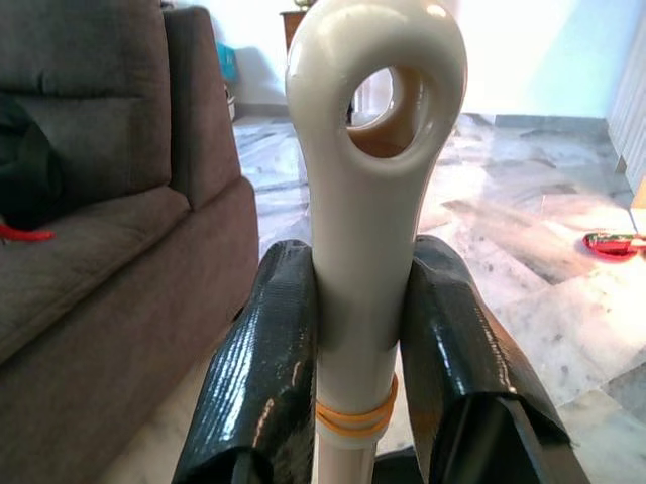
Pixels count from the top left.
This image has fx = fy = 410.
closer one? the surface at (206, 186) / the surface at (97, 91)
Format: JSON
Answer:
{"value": "surface at (97, 91)"}
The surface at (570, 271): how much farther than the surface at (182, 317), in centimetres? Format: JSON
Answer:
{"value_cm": 45.7}
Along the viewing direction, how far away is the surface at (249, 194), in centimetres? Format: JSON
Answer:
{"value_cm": 101.2}
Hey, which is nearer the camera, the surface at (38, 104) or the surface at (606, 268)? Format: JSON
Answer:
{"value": "surface at (38, 104)"}
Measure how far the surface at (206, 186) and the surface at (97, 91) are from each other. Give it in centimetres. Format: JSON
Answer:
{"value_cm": 26.2}
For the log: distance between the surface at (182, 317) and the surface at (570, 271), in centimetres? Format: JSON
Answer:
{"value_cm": 117.4}
